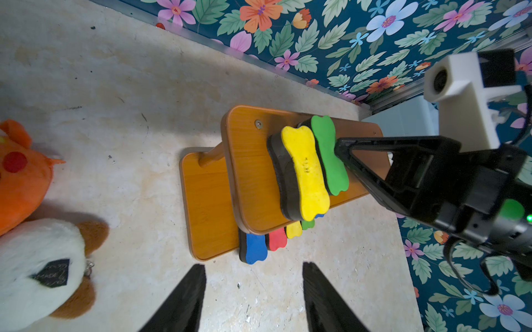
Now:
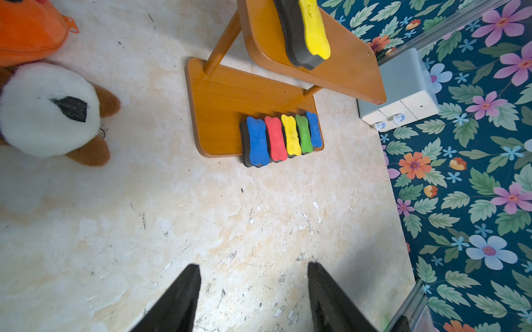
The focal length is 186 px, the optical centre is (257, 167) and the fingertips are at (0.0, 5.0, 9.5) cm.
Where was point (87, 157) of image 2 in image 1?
[69, 312]
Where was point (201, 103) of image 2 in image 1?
[196, 203]
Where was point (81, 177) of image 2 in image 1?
[64, 327]
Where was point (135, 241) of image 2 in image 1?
out of view
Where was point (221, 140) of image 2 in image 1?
[217, 239]
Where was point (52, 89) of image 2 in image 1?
[30, 263]
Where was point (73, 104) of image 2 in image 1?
[54, 270]
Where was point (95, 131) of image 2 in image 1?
[78, 282]
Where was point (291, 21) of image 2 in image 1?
[286, 180]
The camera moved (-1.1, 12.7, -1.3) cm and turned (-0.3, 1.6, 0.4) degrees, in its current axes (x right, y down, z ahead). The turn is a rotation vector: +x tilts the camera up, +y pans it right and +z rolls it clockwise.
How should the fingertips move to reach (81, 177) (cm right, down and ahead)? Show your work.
Same point in image 1: (64, 327)
Lens distortion: small
With the camera's turn undone = (64, 327) rotated by (0.3, -1.6, -0.4) degrees = (55, 331)
Parallax in y = 331 - 177 = 154 px
Pixels from centre = 331 - 167 = 164 px
Depth = (focal length · move down - pixels from centre · move ahead) / parallax = (186 · 12.7 - 164 · (-1.3)) / 154 = (2362.2 - (-213.2)) / 154 = 2575.4 / 154 = 16.7 cm
Right of the camera = (x - centre x) · depth / focal length = (81 - 257) · 16.7 / 186 = -15.8 cm
Down from the camera = (y - centre y) · depth / focal length = (177 - 167) · 16.7 / 186 = 0.9 cm
Offset = (right, down, depth) - fingertips = (-15.8, 0.9, 16.7) - (0.0, 5.0, 9.5) = (-15.8, -4.1, 7.2) cm
Would the fingertips close on that exact spot? no
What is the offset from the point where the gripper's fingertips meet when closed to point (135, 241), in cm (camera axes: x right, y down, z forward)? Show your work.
Same point in image 1: out of view, so can't triangulate
Depth ≈ 19.0 cm
Right of the camera ≈ -12.5 cm
Down from the camera ≈ 7.1 cm
Offset = (right, down, depth) - fingertips = (-12.5, 7.1, 19.0) - (0.0, 5.0, 9.5) = (-12.5, 2.1, 9.5) cm
Would the fingertips close on that exact spot? no
